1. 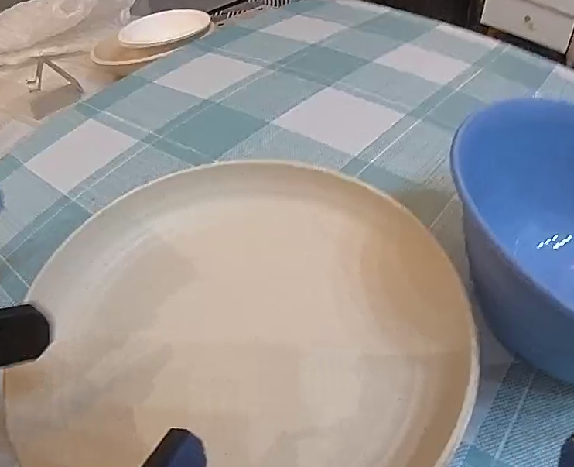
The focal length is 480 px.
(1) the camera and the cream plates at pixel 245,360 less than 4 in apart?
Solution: no
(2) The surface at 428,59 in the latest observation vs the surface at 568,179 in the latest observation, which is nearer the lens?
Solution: The surface at 568,179 in the latest observation is closest.
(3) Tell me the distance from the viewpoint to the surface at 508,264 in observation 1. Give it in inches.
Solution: Its depth is about 6.4 in.
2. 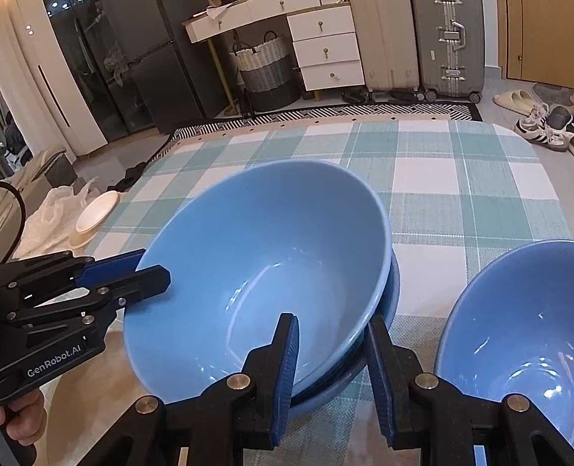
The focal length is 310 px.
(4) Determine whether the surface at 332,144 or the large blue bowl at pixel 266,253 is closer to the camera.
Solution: Pretty sure it's the large blue bowl at pixel 266,253.
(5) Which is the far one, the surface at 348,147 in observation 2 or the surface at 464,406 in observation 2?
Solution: Farther: the surface at 348,147 in observation 2
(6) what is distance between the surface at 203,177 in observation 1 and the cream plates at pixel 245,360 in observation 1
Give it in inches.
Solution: The distance is about 4.3 in.
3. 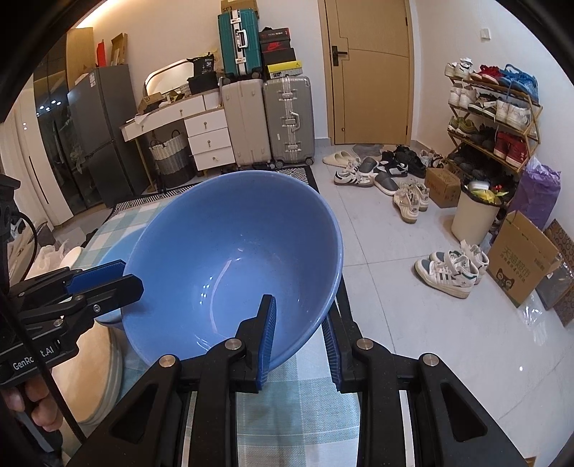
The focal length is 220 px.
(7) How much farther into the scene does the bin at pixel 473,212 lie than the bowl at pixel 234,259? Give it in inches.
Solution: Depth difference is 25.7 in.
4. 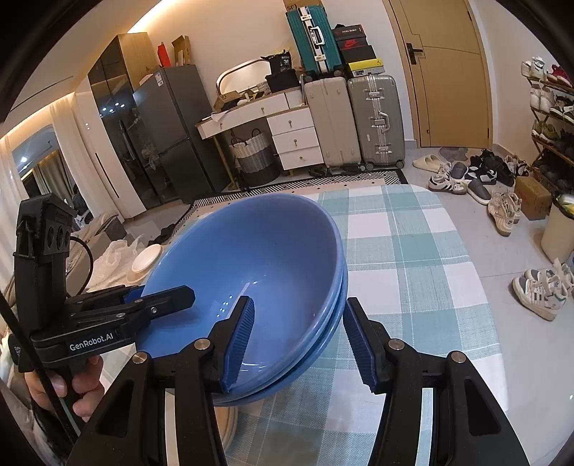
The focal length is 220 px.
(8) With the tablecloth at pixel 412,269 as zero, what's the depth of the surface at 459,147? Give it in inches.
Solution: Approximately 58.6 in.
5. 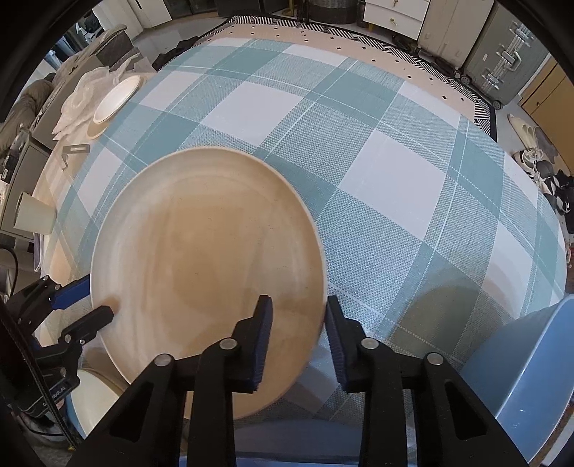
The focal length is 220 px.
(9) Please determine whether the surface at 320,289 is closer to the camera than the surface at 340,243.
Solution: yes
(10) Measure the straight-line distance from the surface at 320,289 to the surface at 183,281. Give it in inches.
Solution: 4.5 in
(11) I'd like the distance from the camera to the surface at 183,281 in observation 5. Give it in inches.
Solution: Its depth is about 6.4 in.
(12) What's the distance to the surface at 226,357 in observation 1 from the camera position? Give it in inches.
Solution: 8.5 in, roughly.
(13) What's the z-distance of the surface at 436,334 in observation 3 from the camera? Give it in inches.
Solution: Close to 28.2 in.
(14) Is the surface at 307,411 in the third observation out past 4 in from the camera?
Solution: yes
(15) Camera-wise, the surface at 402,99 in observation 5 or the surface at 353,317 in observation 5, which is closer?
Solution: The surface at 353,317 in observation 5 is closer.
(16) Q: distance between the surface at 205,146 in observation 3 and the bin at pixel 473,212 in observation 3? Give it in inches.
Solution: Looks like 84.1 in.
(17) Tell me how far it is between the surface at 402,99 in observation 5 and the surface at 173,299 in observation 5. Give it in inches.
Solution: Estimated: 11.9 in.
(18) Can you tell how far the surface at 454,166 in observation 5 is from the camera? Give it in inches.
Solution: 6.3 in from the camera.
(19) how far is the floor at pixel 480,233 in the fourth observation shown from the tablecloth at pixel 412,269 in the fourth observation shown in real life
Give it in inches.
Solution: It comes to 41.6 in.
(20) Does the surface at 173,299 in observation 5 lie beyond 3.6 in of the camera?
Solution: yes
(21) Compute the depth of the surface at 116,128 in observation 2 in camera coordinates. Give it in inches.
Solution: 110.1 in or so.
